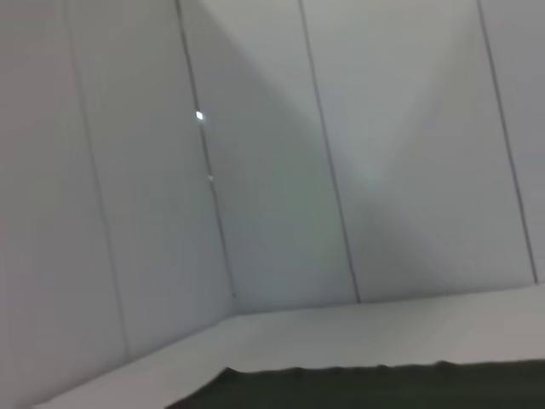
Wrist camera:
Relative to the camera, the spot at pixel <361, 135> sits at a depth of 48.3in.
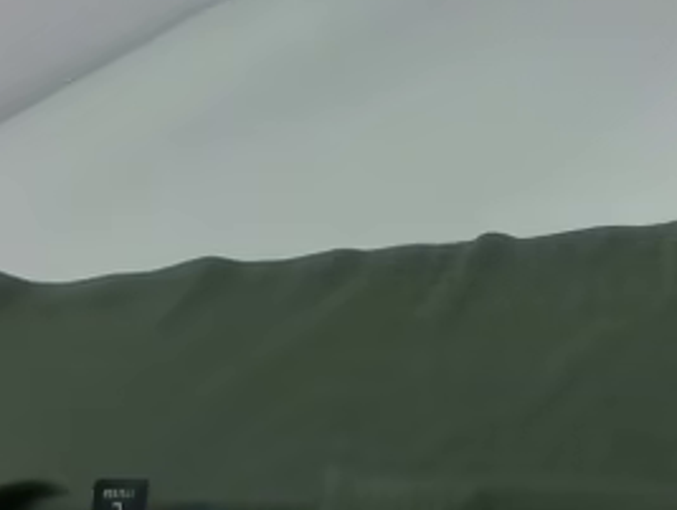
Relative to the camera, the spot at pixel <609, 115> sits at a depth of 27.4in.
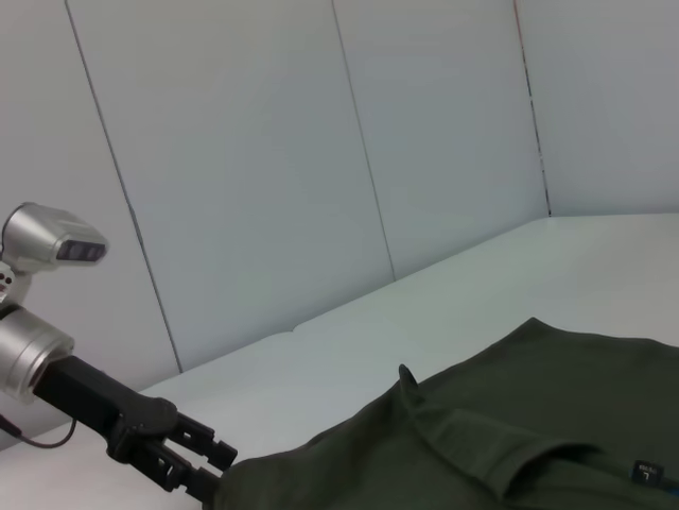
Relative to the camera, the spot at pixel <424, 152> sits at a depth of 43.3in.
